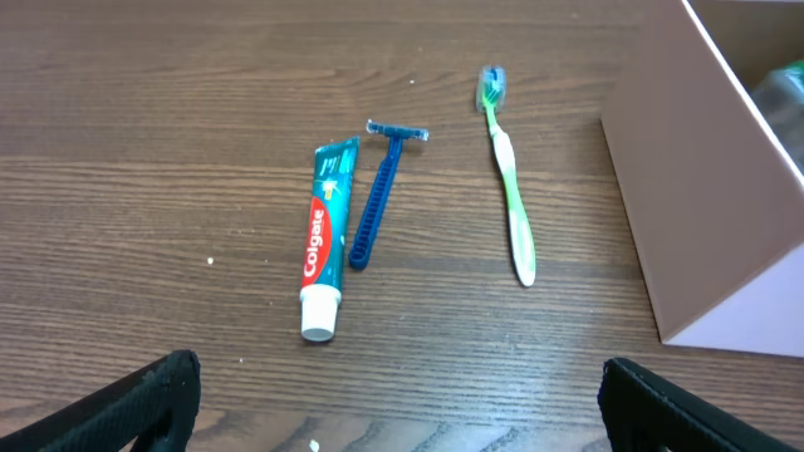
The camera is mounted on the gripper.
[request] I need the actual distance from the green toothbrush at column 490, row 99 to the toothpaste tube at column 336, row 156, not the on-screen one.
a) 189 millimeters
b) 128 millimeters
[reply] b) 128 millimeters
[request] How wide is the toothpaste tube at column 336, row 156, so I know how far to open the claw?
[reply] 20 millimeters
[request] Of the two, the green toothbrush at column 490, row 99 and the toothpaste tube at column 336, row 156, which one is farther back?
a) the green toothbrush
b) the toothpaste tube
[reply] a) the green toothbrush
